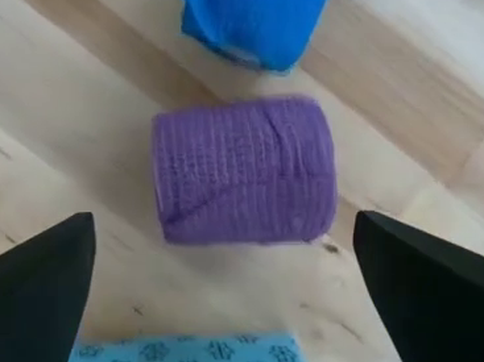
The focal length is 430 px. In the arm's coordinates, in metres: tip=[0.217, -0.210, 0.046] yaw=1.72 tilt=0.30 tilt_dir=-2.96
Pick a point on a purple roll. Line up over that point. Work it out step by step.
Purple roll: at (242, 153)
Spot straight below the gripper: (230, 218)
Gap right in the image ≈ 0.004 m
Gap up in the image ≈ 0.019 m
Image right, in the arm's axes = (cos(yaw), sin(yaw)) = (cos(1.72), sin(1.72)) = (-0.149, 0.989)
Image up, in the arm's axes = (-sin(yaw), cos(yaw)) = (-0.989, -0.149)
Move = gap right × image right + gap up × image up = 0.004 × (-0.149, 0.989) + 0.019 × (-0.989, -0.149) = (-0.019, 0.001) m
New position = tip + move = (0.217, -0.210) + (-0.019, 0.001) = (0.198, -0.209) m
Length of the move = √((-0.019)² + 0.001²) = 0.019 m
Lined up to begin with (within 0.02 m)? 0.019 < 0.02, so yes
